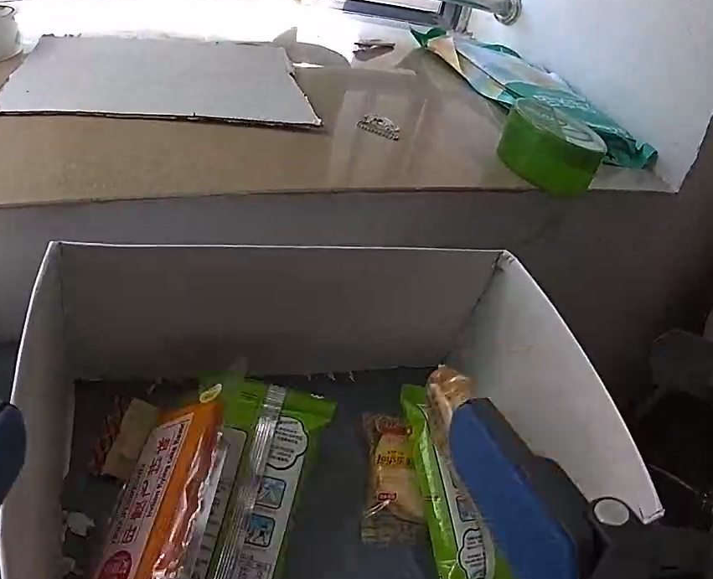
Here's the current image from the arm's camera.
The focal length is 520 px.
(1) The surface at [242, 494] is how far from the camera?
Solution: I'd say 24.9 cm.
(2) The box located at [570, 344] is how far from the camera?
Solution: I'd say 29.0 cm.
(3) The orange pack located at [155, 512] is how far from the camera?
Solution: I'd say 22.9 cm.
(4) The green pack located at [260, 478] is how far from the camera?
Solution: I'd say 25.6 cm.
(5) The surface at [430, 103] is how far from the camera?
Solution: I'd say 53.2 cm.
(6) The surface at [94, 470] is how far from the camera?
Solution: I'd say 26.2 cm.
